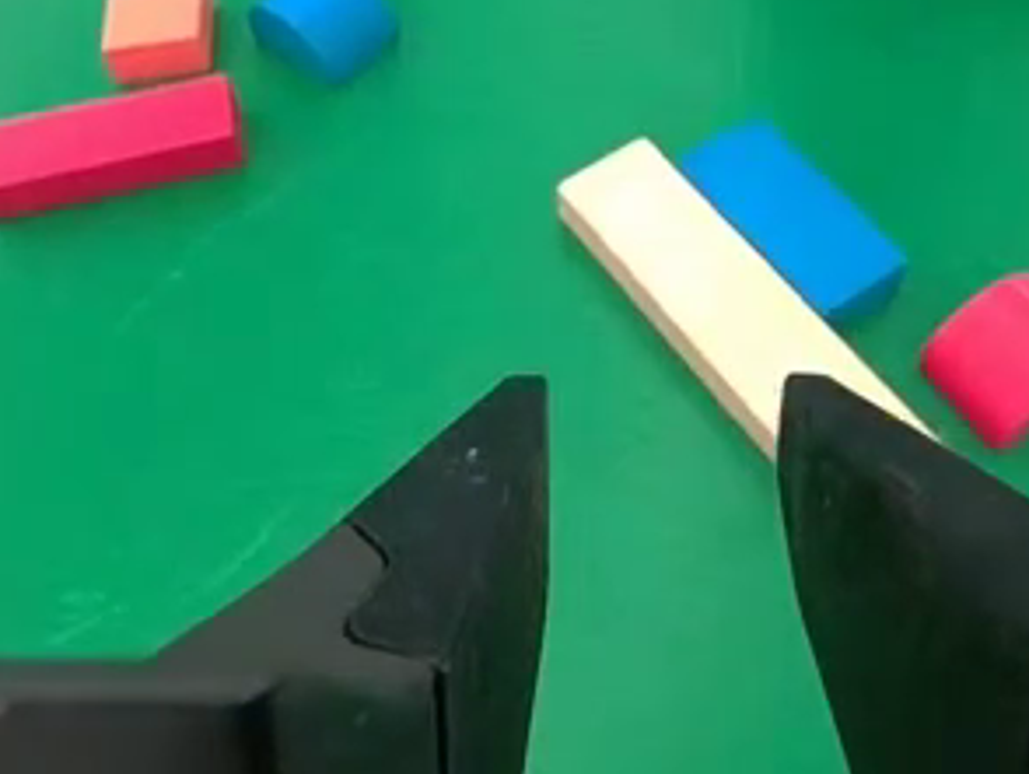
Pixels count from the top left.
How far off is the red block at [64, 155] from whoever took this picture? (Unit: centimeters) 32.0 cm
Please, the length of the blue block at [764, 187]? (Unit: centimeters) 6.3 cm
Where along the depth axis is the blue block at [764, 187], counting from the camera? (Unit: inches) 11.7 in
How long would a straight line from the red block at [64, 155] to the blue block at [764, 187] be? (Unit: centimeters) 19.5 cm
